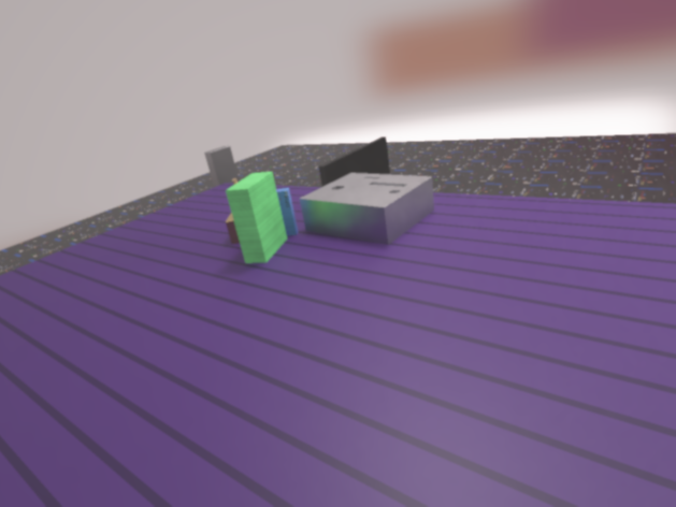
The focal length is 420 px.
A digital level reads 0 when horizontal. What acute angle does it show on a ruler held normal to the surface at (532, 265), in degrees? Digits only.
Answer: 90
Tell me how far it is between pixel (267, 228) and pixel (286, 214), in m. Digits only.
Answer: 0.081
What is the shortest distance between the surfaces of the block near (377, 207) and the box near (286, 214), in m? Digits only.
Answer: 0.015
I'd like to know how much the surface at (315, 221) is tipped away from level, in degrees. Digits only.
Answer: 90
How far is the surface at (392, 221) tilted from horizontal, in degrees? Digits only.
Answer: 90
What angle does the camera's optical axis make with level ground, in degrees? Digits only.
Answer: 25
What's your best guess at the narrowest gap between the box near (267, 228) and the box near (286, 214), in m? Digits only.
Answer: 0.012
